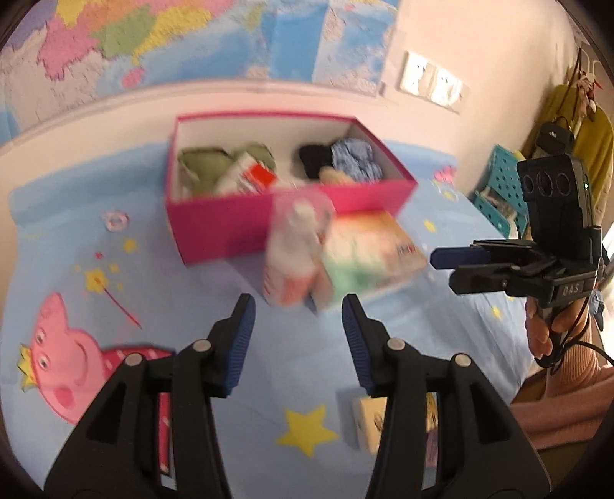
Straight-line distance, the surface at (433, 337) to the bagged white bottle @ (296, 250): 19.5 centimeters.
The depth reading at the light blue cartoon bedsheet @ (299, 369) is 18.6 centimeters.
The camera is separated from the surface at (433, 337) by 22.2 centimeters.
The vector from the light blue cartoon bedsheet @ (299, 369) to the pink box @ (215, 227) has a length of 14.7 centimeters.
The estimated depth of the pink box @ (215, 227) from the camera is 20.5 centimeters.
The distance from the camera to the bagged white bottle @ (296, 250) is 16.9 centimeters.
